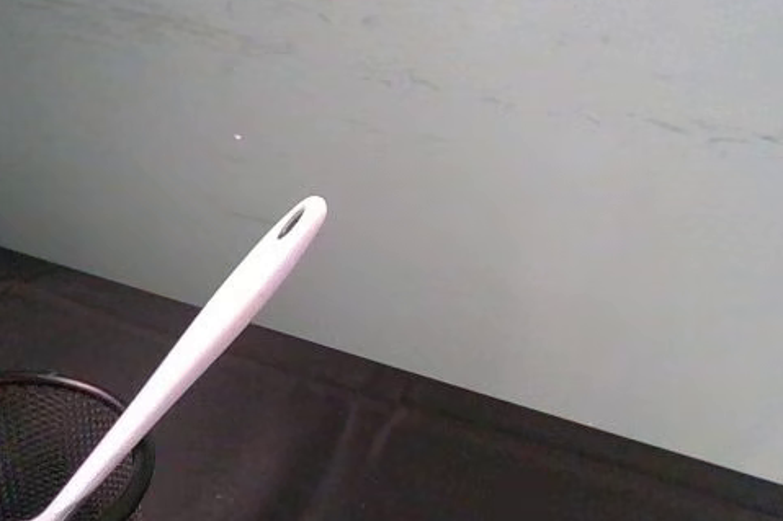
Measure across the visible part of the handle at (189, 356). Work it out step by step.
True size ≈ 12.4 cm
Opposite edges: (57, 516), (321, 200)
Apparent size = sqrt((321 - 57)^2 + (516 - 200)^2) = 412 px
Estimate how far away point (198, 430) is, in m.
0.358
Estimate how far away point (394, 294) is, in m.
0.756
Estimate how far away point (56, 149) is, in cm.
81.8
